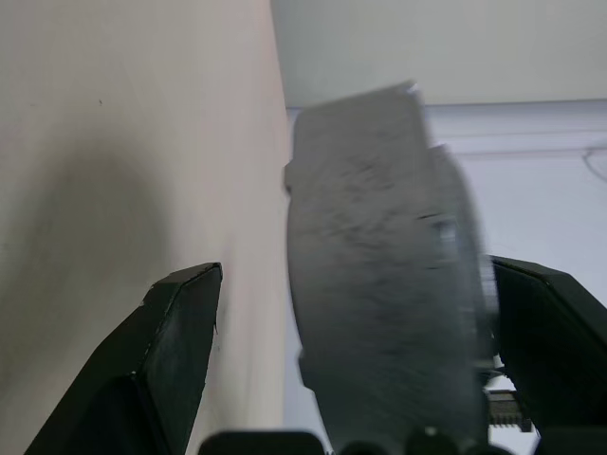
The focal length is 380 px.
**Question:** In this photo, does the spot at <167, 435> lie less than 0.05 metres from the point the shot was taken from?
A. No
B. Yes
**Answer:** A.

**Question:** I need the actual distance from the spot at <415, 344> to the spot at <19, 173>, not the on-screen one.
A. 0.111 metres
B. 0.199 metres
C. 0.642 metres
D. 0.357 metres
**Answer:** A.

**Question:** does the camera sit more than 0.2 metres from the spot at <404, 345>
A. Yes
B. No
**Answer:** B.

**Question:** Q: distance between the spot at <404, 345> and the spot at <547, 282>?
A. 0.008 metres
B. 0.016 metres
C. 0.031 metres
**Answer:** C.

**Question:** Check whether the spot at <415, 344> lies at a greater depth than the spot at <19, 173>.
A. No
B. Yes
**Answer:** A.

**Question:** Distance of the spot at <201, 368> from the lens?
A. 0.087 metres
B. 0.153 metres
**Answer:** A.

